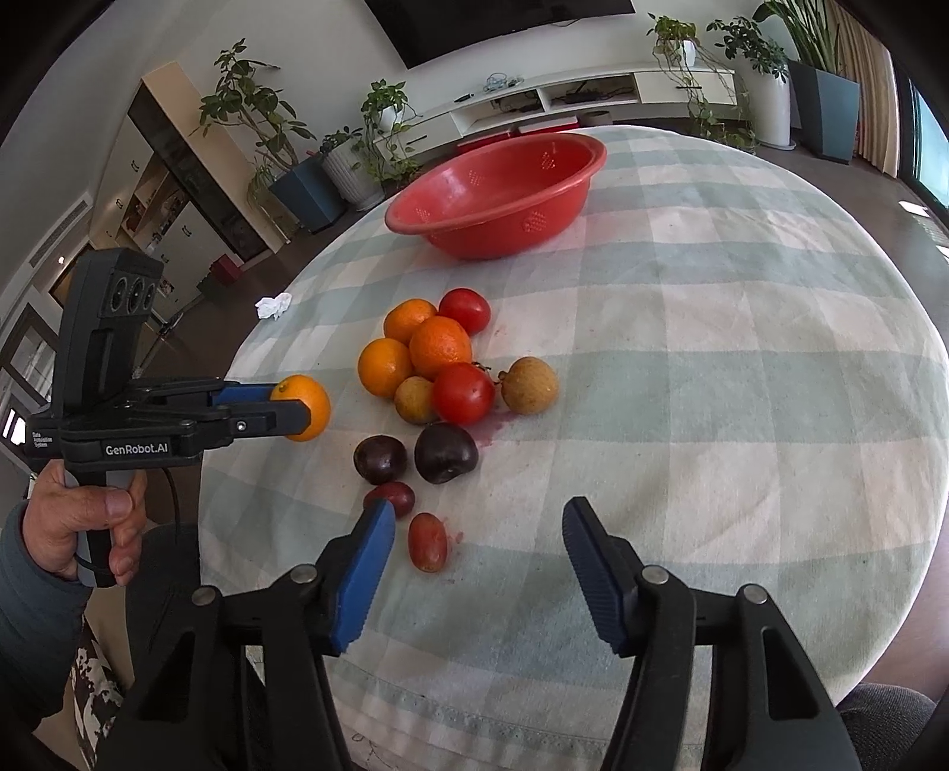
Prompt: For grasp planning: is the width of the small red fruit at <427, 542> more than 0.041m?
(A) Yes
(B) No
Response: (B) No

Prompt: Please state how far the small red fruit at <427, 542> has to travel left/right, up/down and forward/back, in directions relative to the camera, to get to the purple juice stain at <491, 430>.
(A) 0.029m to the right / 0.047m down / 0.036m forward
(B) 0.029m to the left / 0.047m up / 0.036m forward
(C) 0.029m to the right / 0.047m up / 0.036m forward
(D) 0.029m to the left / 0.047m down / 0.036m forward
Response: (C) 0.029m to the right / 0.047m up / 0.036m forward

